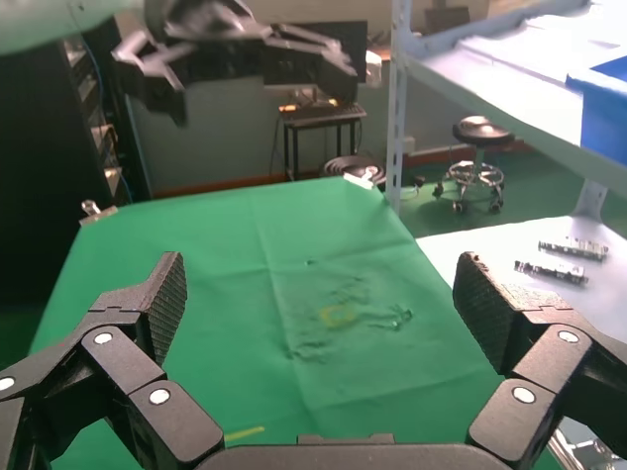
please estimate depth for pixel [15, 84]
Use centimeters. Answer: 149.4
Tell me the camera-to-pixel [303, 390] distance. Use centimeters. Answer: 50.7
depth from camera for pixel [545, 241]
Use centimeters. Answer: 91.4
